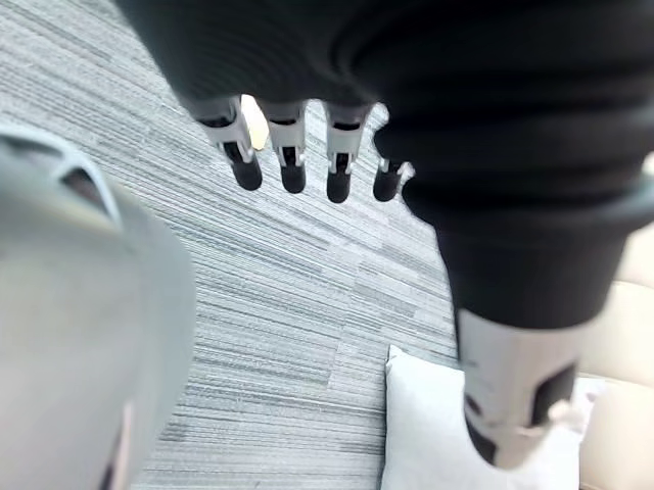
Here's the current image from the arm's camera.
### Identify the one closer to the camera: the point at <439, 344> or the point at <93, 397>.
The point at <93, 397>

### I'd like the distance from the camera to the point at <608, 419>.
54.4 cm

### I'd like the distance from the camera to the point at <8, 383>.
10.9 cm

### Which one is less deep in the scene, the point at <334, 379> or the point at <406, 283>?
The point at <334, 379>

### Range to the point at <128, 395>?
16.4 cm

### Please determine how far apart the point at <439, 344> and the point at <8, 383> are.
80.8 cm

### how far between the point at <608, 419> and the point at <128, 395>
74.2 cm

